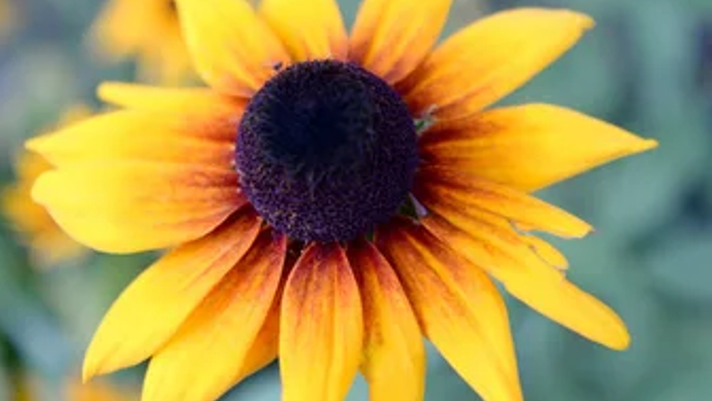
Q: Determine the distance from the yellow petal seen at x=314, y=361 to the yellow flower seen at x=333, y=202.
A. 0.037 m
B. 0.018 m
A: B.
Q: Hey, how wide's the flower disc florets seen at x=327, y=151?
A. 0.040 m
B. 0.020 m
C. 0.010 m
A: B.
